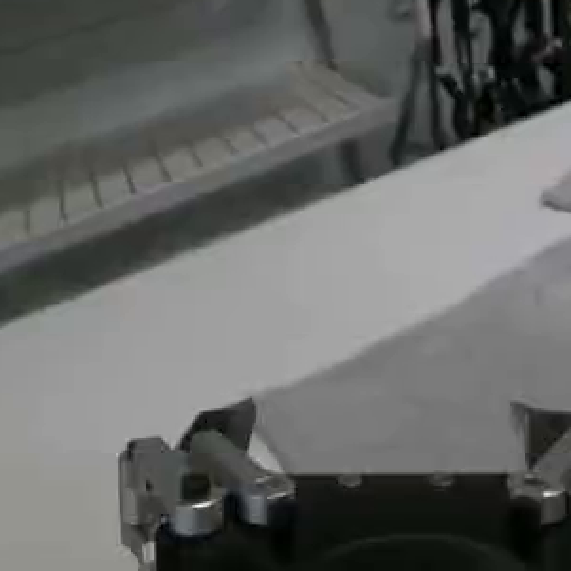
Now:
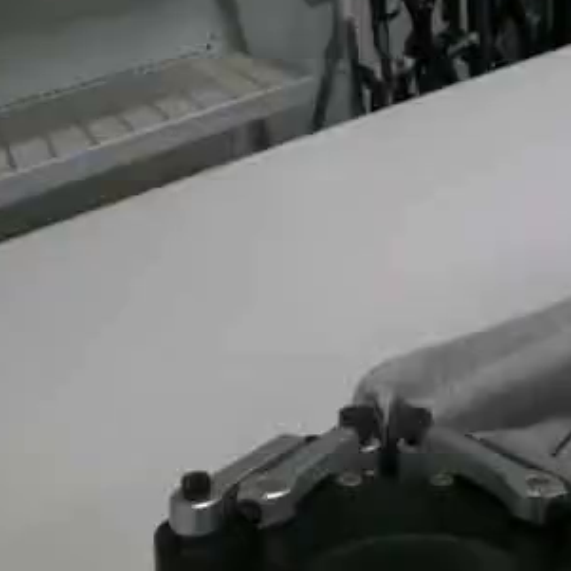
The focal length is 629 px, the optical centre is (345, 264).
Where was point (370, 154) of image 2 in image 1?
[441, 196]
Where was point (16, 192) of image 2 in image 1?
[136, 212]
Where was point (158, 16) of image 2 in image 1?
[255, 39]
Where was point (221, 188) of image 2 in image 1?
[310, 228]
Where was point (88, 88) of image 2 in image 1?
[194, 108]
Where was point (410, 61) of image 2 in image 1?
[492, 72]
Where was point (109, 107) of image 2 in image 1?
[213, 128]
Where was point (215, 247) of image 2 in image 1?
[304, 286]
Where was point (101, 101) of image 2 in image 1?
[206, 122]
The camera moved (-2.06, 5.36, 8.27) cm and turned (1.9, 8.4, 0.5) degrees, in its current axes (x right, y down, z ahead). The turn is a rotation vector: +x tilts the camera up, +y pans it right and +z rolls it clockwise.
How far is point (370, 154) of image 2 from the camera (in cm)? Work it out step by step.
Same point in image 1: (441, 196)
Lens distortion: small
Corrected for the turn = (441, 196) rotated by (-1.9, -8.4, -0.5) degrees = (347, 217)
Parallax in y = 217 − 154 = 63 px
Pixels from centre = 217 − 264 = -47 px
Depth = (focal length × move down − pixels from centre × move ahead) ÷ parallax = (629 × 5.36 − (-47) × 8.27) ÷ 63 = (3371.44 − (-388.69)) ÷ 63 = 3760.13 ÷ 63 = 59.7 cm
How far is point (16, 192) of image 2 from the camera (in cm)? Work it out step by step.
Same point in image 1: (136, 212)
Lens distortion: small
Corrected for the turn = (136, 212) rotated by (-1.9, -8.4, -0.5) degrees = (28, 233)
Parallax in y = 233 − 192 = 41 px
Pixels from centre = 233 − 264 = -31 px
Depth = (focal length × move down − pixels from centre × move ahead) ÷ parallax = (629 × 5.36 − (-31) × 8.27) ÷ 41 = (3371.44 − (-256.37)) ÷ 41 = 3627.81 ÷ 41 = 88.5 cm
